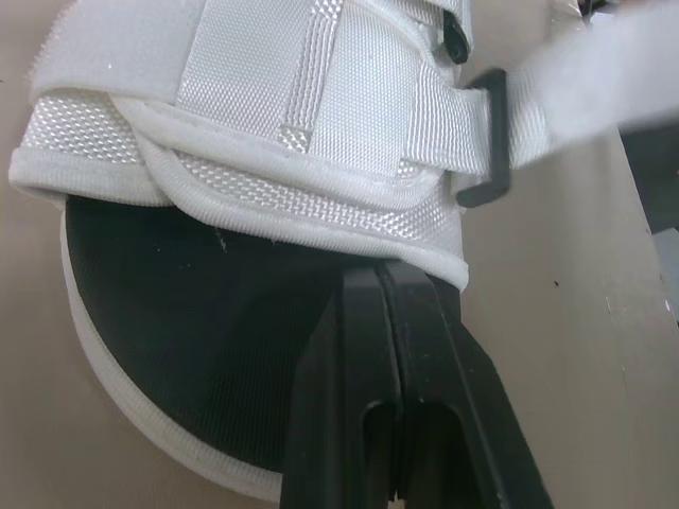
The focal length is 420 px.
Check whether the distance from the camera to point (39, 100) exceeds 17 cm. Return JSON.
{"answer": false}
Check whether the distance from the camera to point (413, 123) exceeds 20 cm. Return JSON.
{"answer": false}
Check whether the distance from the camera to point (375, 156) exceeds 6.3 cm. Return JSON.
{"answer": true}
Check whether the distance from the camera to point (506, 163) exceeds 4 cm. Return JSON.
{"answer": true}
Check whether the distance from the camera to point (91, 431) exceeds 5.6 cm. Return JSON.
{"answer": true}
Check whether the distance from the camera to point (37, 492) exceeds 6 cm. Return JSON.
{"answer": true}
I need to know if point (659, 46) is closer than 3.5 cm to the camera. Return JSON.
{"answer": false}
